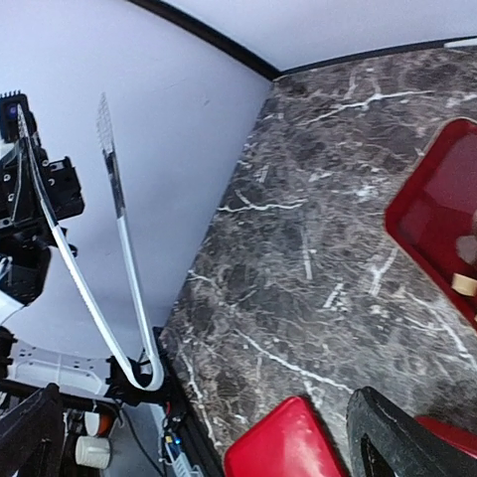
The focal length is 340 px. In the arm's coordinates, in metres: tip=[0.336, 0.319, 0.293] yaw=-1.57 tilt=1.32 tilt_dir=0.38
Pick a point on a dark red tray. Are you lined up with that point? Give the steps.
Dark red tray: pixel (470, 168)
Spot straight below the gripper: (467, 406)
Gap right in the image ≈ 0.102 m
Gap up in the image ≈ 0.218 m
Image right, in the arm's axes = (cos(yaw), sin(yaw)) = (cos(-1.57), sin(-1.57)) = (0.001, -1.000)
Image up, in the arm's axes = (-sin(yaw), cos(yaw)) = (1.000, 0.001)
Move = gap right × image right + gap up × image up = 0.102 × (0.001, -1.000) + 0.218 × (1.000, 0.001) = (0.218, -0.102) m
Goal = tip + move = (0.336, 0.319) + (0.218, -0.102) = (0.554, 0.217) m
Length of the move = √(0.218² + (-0.102)²) = 0.241 m
Lined up (within 0.02 m)? 0.241 ≥ 0.02, so no
